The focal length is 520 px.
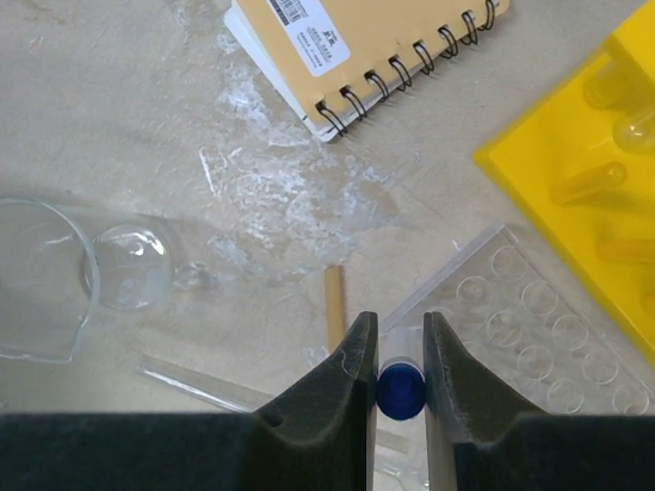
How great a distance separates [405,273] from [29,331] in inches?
7.37

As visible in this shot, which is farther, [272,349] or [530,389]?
[272,349]

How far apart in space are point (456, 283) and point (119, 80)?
187mm

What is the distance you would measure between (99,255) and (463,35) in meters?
0.20

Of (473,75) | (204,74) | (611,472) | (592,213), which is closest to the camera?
(611,472)

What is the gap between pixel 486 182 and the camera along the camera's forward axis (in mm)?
236

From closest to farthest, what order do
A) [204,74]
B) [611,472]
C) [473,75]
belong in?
[611,472] → [473,75] → [204,74]

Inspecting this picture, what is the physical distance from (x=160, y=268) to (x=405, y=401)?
177 mm

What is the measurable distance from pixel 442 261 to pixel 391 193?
40 mm

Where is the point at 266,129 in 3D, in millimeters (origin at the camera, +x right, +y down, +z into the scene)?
(-28, -55, 254)

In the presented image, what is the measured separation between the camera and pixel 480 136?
237mm

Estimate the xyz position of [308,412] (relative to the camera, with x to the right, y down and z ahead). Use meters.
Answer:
(-0.003, 0.025, 0.077)

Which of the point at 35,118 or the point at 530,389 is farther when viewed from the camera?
the point at 35,118

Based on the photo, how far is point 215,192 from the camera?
0.26 metres

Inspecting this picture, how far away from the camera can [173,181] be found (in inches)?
10.34

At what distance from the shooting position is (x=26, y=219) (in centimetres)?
27.6

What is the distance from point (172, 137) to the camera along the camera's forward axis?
0.26m

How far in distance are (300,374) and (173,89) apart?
149 millimetres

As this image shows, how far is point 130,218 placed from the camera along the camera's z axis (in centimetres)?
26.6

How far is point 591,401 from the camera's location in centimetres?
22.6

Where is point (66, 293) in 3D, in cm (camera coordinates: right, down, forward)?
(-12.6, 2.4, 27.3)

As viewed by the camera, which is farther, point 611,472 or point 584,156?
point 584,156

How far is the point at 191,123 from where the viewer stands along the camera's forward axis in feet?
0.86
